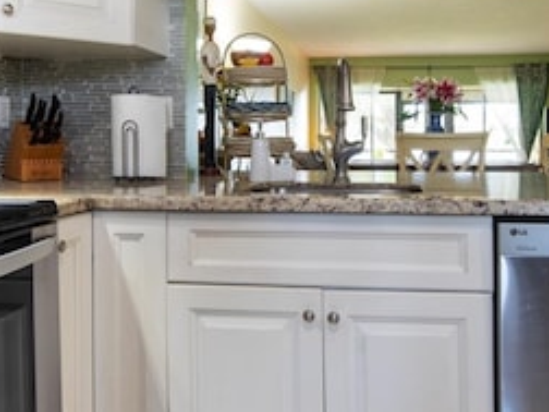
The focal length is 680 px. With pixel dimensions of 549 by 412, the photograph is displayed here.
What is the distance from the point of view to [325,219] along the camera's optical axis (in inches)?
61.9

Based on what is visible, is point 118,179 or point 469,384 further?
point 118,179

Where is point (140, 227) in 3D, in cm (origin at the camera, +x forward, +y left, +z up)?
(166, 33, -5)

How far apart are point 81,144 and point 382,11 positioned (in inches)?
181

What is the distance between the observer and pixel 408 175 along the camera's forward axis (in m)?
2.57

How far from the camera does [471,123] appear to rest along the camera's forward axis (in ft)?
33.8

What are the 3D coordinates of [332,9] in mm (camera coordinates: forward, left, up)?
(6098, -519, 1778)

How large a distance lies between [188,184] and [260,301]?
575 millimetres

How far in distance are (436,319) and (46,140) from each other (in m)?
1.36

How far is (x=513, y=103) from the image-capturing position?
10.1 m

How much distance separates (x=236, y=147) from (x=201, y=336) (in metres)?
0.82

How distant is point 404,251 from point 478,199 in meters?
0.20

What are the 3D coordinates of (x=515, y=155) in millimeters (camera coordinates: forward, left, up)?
(10459, -3703, 778)

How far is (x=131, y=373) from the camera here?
5.53 feet

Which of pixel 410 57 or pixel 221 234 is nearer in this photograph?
pixel 221 234

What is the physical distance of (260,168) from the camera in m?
1.94

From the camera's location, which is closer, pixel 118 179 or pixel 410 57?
pixel 118 179

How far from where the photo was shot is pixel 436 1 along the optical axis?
19.0ft

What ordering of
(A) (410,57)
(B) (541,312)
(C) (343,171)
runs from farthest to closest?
(A) (410,57) → (C) (343,171) → (B) (541,312)

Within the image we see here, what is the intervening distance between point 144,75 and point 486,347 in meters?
1.44

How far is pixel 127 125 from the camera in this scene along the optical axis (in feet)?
6.74

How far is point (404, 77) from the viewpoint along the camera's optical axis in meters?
10.0

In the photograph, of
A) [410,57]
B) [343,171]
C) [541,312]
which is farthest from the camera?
[410,57]
